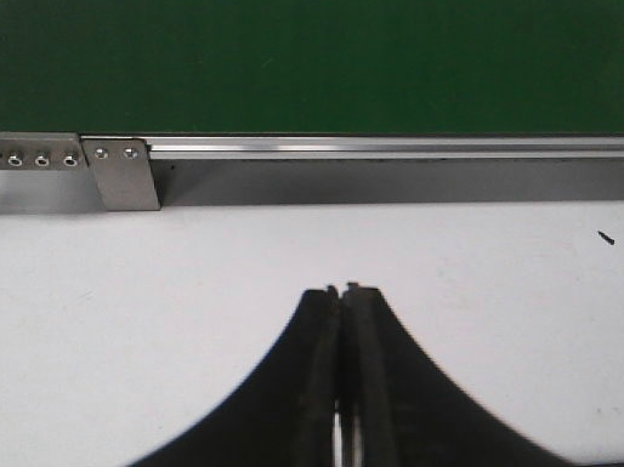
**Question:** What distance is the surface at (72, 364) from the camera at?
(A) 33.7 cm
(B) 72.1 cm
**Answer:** A

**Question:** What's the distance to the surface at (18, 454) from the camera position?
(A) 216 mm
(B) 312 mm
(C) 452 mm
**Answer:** B

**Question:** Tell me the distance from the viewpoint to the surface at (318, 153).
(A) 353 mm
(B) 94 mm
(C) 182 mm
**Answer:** A

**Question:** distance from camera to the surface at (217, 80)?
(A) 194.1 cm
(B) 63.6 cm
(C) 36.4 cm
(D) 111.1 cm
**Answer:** C

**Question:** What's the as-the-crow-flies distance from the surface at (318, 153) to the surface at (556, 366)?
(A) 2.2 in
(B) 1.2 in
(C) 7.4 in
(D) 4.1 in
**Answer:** C

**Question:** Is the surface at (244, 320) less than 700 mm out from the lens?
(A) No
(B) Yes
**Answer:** B

